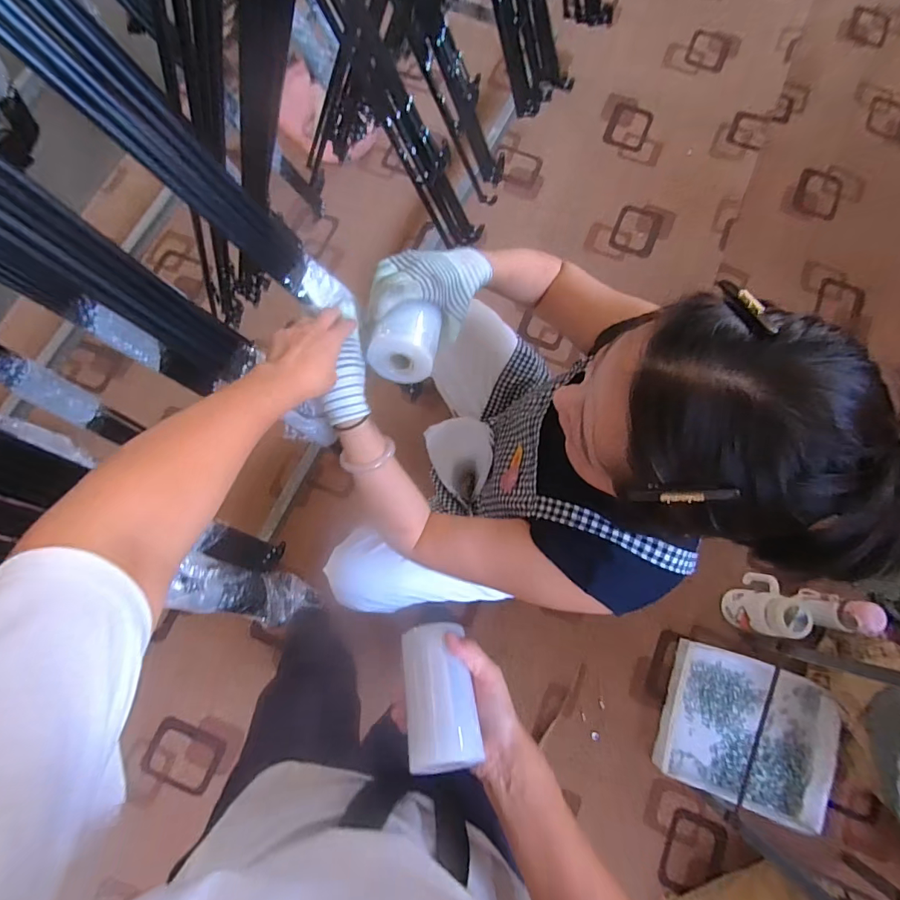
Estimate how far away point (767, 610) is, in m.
1.13
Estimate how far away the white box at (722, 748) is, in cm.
113.4
